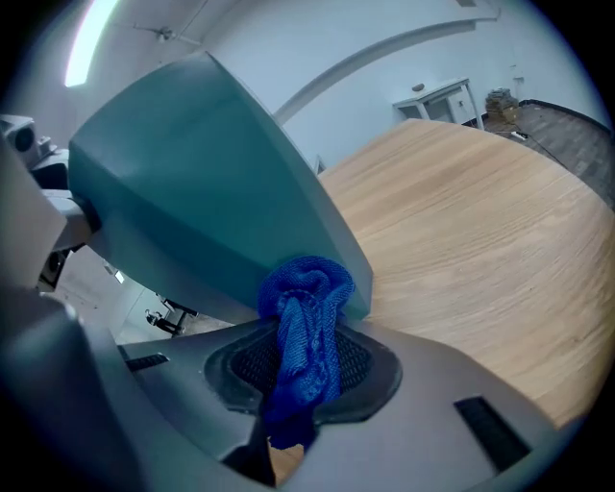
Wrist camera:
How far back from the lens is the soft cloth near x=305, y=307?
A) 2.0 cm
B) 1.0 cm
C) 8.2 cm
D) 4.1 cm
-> C) 8.2 cm
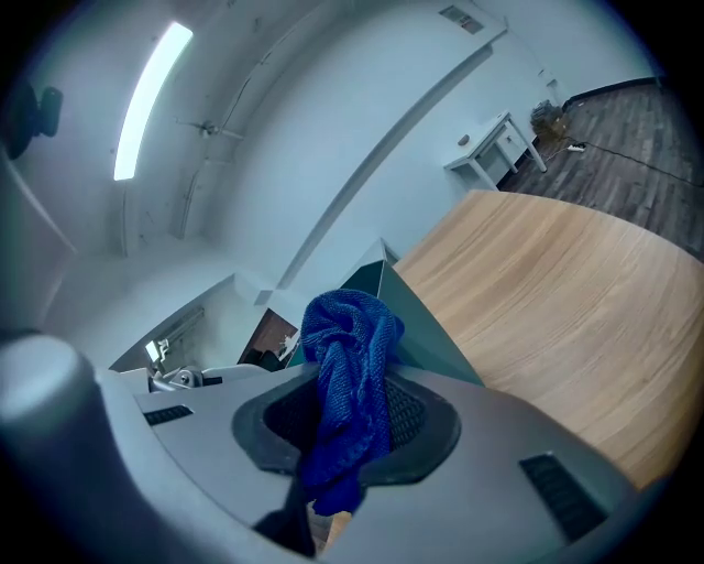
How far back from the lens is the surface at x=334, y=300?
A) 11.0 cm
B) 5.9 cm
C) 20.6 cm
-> A) 11.0 cm
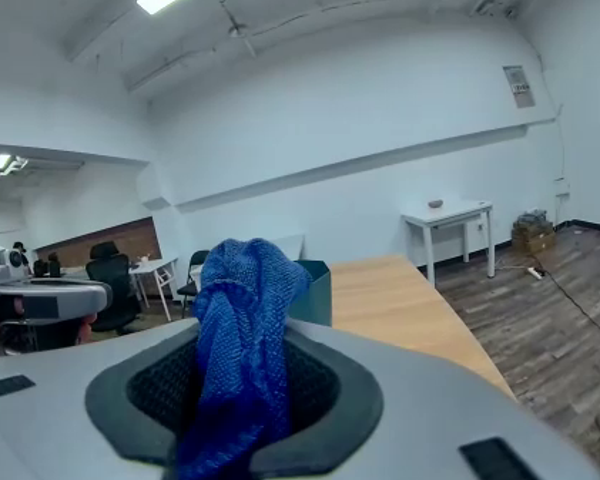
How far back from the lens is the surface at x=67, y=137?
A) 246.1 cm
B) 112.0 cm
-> B) 112.0 cm
